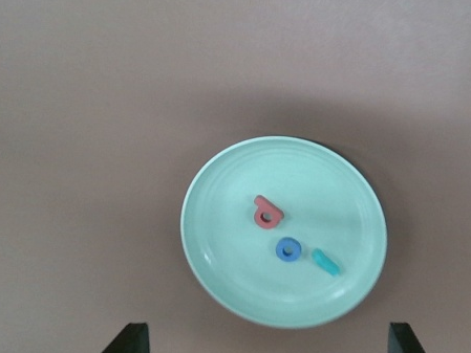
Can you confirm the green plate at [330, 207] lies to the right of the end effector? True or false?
True
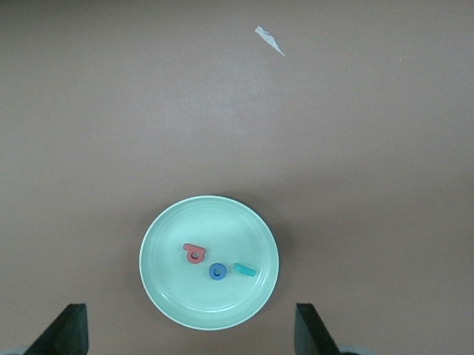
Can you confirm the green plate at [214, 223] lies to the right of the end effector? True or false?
True
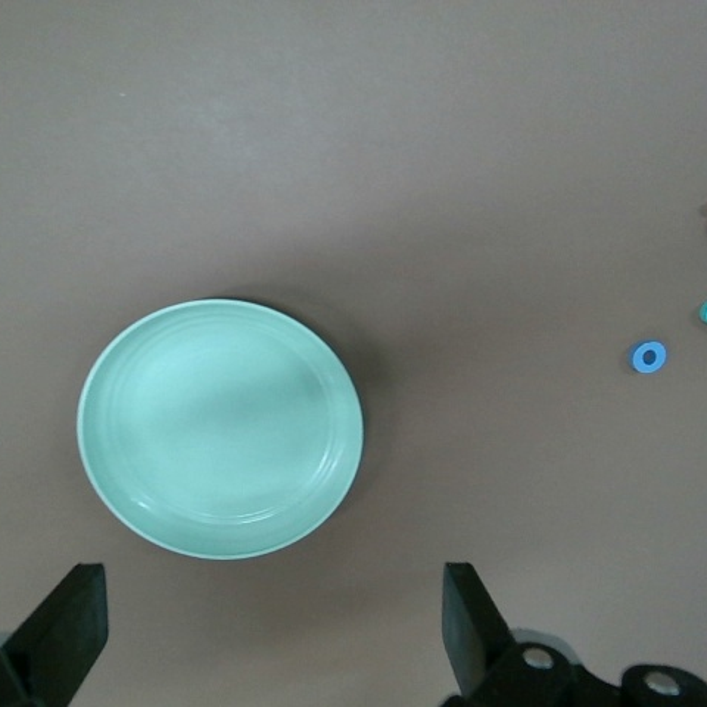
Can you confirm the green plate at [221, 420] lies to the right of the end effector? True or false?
False
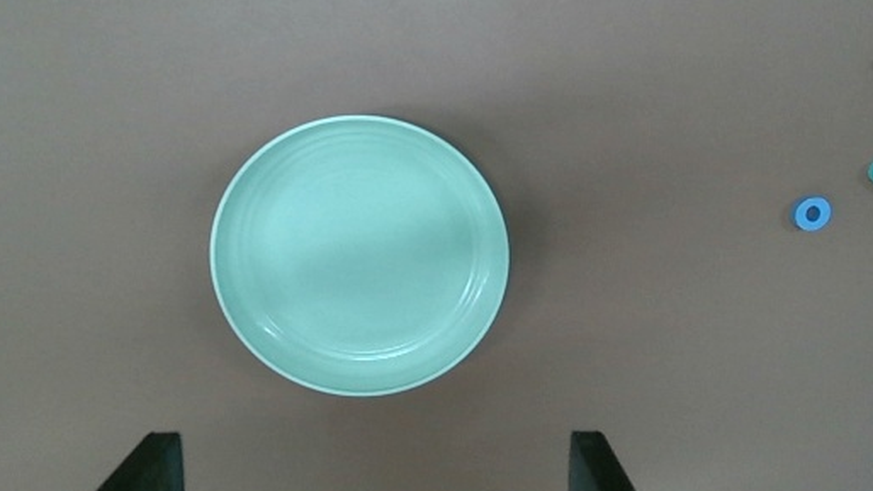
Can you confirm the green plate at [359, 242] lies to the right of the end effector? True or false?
False
